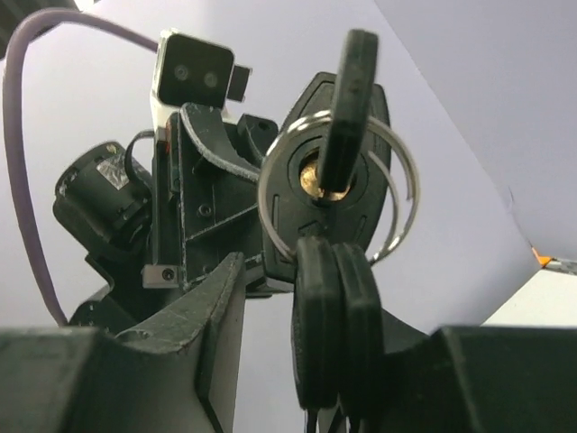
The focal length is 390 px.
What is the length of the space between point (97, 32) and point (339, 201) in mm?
701

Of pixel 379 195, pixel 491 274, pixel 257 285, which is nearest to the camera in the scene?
pixel 379 195

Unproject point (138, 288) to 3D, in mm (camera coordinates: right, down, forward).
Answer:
(-108, 52, 280)

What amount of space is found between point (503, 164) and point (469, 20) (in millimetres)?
300

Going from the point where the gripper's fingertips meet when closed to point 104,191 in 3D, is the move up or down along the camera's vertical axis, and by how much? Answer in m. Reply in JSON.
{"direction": "up", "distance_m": 0.034}

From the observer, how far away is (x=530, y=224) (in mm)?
845

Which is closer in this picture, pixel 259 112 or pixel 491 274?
pixel 259 112

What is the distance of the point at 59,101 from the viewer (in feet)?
2.10

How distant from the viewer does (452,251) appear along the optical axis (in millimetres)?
846

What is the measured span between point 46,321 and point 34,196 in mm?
210

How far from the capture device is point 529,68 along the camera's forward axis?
615 mm

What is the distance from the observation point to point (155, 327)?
8.0cm

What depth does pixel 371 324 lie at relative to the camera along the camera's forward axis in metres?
0.08

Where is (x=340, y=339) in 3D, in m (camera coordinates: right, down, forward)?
(0.011, 0.025, 0.080)

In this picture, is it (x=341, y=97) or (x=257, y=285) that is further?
(x=257, y=285)

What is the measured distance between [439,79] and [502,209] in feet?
1.07

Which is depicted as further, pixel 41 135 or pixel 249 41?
pixel 249 41

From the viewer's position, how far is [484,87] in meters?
0.71

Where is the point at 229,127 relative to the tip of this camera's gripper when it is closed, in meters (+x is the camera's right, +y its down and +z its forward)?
(-0.027, -0.066, 0.061)

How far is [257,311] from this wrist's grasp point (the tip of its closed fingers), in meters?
0.61

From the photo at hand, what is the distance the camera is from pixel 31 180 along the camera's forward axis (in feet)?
2.08

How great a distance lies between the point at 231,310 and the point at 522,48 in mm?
683

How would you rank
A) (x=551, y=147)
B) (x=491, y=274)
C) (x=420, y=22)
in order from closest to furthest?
(x=551, y=147)
(x=420, y=22)
(x=491, y=274)

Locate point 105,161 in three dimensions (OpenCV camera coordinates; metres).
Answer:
(-0.124, -0.037, 0.261)

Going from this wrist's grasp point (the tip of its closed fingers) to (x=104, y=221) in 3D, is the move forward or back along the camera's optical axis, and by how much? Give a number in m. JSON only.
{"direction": "forward", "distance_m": 0.105}

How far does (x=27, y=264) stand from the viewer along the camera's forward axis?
0.64 metres

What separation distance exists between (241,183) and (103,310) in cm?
18.3
